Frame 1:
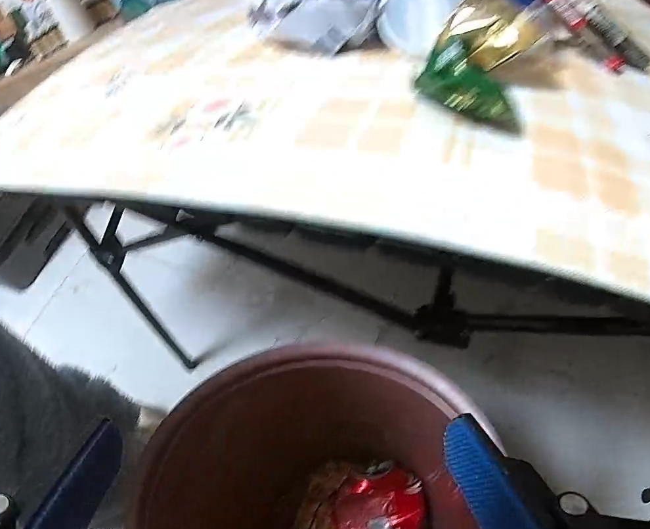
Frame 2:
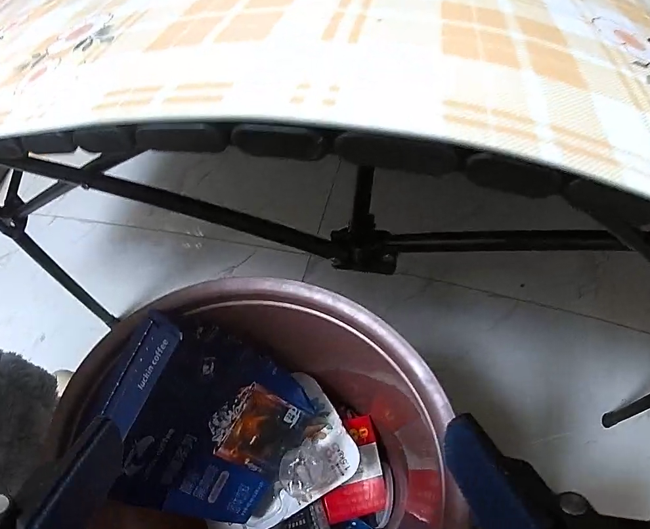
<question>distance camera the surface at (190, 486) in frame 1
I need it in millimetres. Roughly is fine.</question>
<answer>Approx. 281 millimeters</answer>
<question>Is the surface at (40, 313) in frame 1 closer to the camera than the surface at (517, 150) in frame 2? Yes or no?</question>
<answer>No</answer>
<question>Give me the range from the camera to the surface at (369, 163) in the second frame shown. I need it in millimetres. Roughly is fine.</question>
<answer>Approx. 99 millimeters</answer>
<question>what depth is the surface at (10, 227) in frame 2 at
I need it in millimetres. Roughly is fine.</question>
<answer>Approx. 361 millimeters</answer>
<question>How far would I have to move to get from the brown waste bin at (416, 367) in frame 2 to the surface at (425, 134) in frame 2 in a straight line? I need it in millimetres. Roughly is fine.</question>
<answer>Approx. 154 millimeters</answer>
